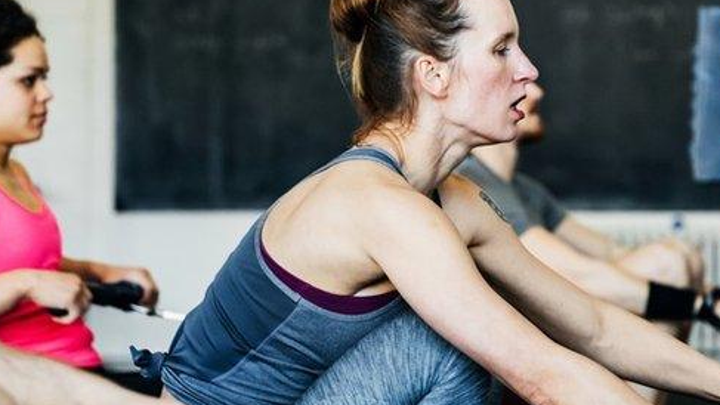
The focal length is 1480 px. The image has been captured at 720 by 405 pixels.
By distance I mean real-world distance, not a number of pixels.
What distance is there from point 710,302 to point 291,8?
14.1 ft

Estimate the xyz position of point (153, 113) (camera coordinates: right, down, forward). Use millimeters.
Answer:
(-979, -423, 7082)

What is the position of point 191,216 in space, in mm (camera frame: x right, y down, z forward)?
(-800, 67, 7091)

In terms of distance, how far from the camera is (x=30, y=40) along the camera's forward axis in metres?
3.07

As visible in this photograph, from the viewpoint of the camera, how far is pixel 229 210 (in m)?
7.05

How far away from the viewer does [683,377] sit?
6.61ft

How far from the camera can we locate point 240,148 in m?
7.00

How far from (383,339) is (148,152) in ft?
17.7

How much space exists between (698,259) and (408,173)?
1929mm

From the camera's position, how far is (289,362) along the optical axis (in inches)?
73.6

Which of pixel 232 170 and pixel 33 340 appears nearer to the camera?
pixel 33 340

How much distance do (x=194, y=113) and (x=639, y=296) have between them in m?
4.19

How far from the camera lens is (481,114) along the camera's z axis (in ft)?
6.59

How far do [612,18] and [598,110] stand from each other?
418 mm

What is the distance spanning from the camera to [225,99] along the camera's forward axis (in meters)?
7.00

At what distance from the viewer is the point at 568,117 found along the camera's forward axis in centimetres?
671

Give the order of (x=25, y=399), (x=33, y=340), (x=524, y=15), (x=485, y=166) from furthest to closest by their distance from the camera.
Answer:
1. (x=524, y=15)
2. (x=485, y=166)
3. (x=33, y=340)
4. (x=25, y=399)

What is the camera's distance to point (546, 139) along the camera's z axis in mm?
6733

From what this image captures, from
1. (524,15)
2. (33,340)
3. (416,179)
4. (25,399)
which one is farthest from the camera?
(524,15)

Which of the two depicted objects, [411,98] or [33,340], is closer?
[411,98]

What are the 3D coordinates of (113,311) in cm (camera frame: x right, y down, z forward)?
(-117, 52, 709)

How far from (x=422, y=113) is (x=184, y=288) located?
5.24 metres

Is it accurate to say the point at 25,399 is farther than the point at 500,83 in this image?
No
